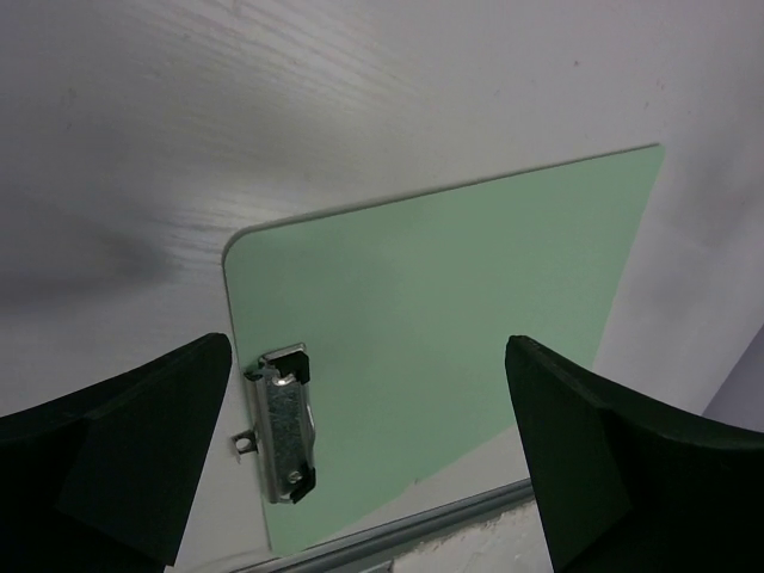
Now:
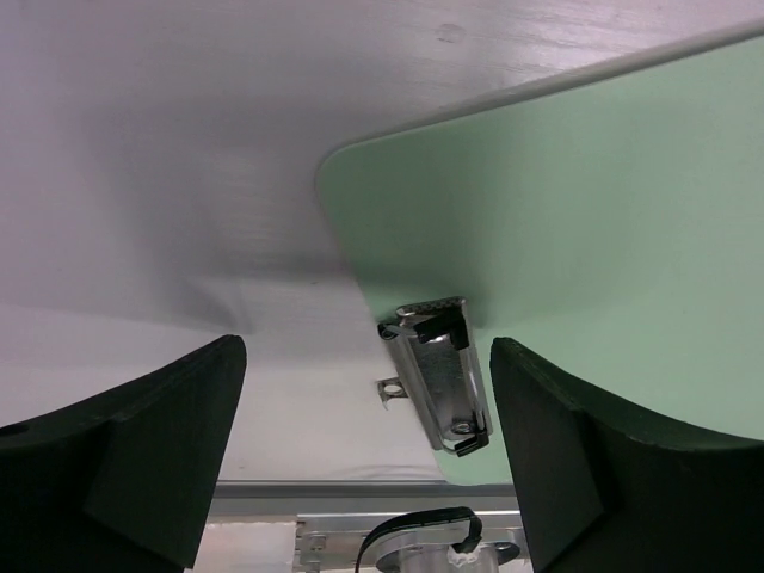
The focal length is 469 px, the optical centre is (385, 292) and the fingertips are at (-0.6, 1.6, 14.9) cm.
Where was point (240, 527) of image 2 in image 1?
out of view
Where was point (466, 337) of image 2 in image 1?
[307, 373]
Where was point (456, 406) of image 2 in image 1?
[291, 453]
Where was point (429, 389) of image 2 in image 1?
[273, 436]
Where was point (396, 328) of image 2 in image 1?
[261, 371]
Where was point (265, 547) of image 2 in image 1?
out of view
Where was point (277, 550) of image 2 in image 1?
out of view
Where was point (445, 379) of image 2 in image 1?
[287, 422]
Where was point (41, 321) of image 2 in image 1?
out of view
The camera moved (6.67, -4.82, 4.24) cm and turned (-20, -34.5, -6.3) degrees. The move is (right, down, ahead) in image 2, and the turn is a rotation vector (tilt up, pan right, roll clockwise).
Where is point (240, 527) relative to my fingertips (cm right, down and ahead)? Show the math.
Match in image 1: out of view, so can't triangulate
Depth by eye ≈ 27.4 cm
Right of the camera ≈ -8.6 cm
Down from the camera ≈ 13.9 cm
Offset = (right, down, depth) - fingertips = (-8.6, 13.9, 27.4) - (-0.6, 1.6, 14.9) = (-8.0, 12.3, 12.5) cm
Is that point where the fingertips would close? no
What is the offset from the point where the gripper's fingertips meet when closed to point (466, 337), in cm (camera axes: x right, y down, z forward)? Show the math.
Match in image 1: (307, 373)
Lens distortion: small
With the camera's turn undone = (307, 373) rotated by (20, 34.5, 6.3) degrees = (608, 210)
Parallax in x = 608 - 466 = 142 px
Pixels from centre = 608 - 385 = 223 px
Depth = (focal length × move right - pixels from centre × move ahead) / parallax = (469 × 6.67 - 223 × 4.24) / 142 = (3128.23 - 945.52) / 142 = 2182.71 / 142 = 15.4 cm
Right of the camera = (x - centre x) × depth / focal length = (466 - 385) × 15.4 / 469 = 2.7 cm
Down from the camera = (y - centre y) × depth / focal length = (337 - 292) × 15.4 / 469 = 1.5 cm
Offset = (right, down, depth) - fingertips = (2.7, 1.5, 15.4) - (-0.6, 1.6, 14.9) = (3.3, -0.1, 0.5) cm
Is that point where the fingertips would close? maybe
